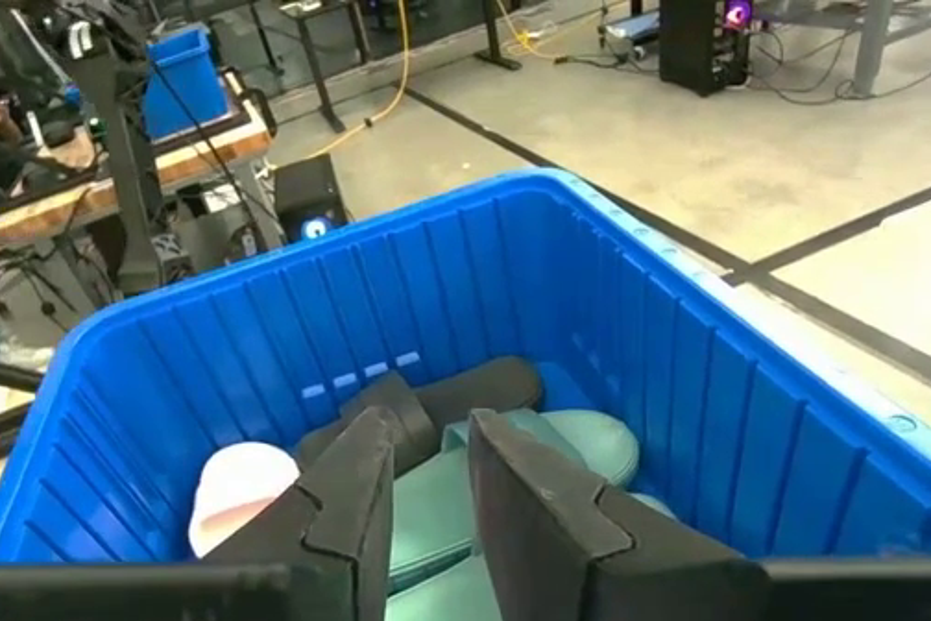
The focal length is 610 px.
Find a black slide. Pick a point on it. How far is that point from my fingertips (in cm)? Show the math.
Where the fingertips would meet: pixel (444, 432), depth: about 10.9 cm
Black slide: pixel (497, 387), depth: about 51.4 cm
Ahead = object depth - fingertip depth = 51.4 - 10.9 = 40.5 cm
Right of the fingertips: about 8.5 cm
Down from the fingertips: about 3.0 cm
Total distance = sqrt(ahead^2 + right^2 + down^2) = sqrt(40.5^2 + 8.5^2 + 3.0^2) = 41.5 cm
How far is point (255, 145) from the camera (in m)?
1.68
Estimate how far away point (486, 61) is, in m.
4.72
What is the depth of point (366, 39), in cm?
501.6
